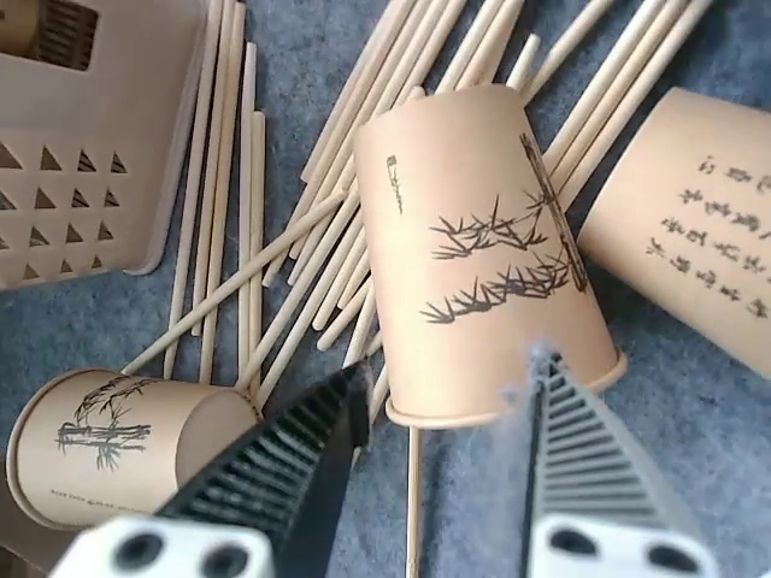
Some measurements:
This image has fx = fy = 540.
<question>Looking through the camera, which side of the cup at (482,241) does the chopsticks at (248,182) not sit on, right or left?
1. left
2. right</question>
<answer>2</answer>
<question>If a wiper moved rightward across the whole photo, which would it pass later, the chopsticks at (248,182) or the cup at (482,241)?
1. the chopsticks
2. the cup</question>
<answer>2</answer>
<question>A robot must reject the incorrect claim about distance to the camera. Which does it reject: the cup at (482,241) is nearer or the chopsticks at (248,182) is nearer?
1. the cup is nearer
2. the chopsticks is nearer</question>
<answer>2</answer>
